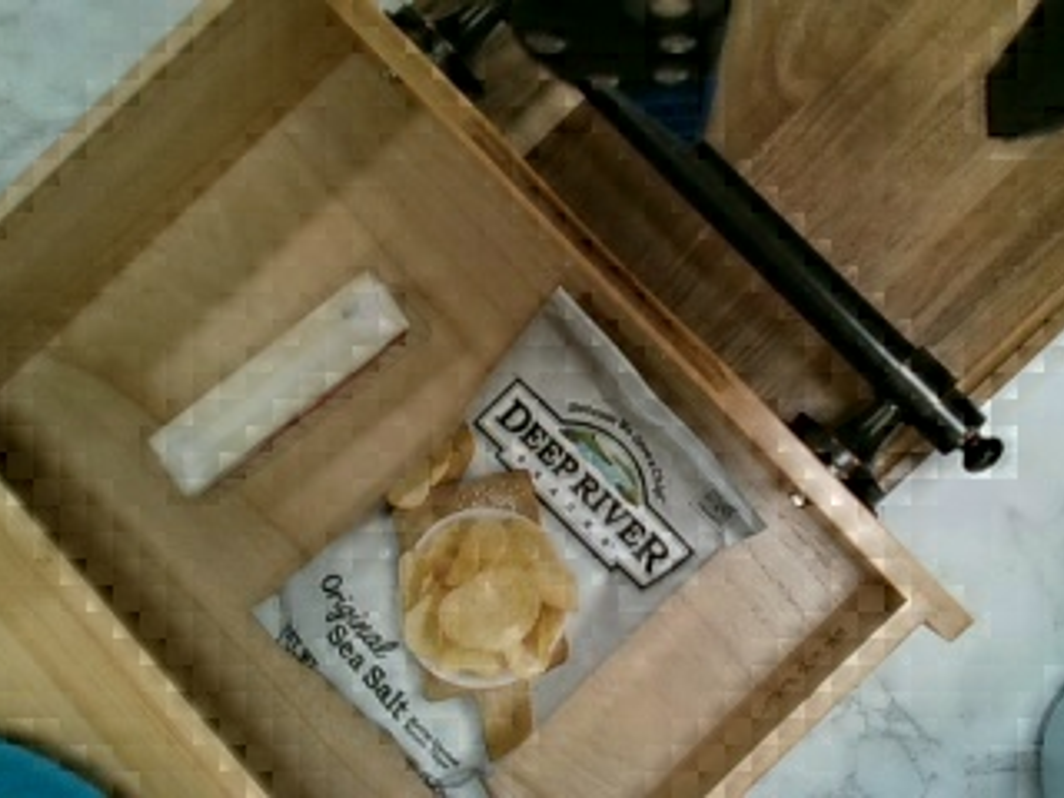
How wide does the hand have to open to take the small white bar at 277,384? Around 2.9cm
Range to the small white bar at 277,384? Around 43.1cm
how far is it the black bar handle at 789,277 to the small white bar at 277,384 Around 21.7cm
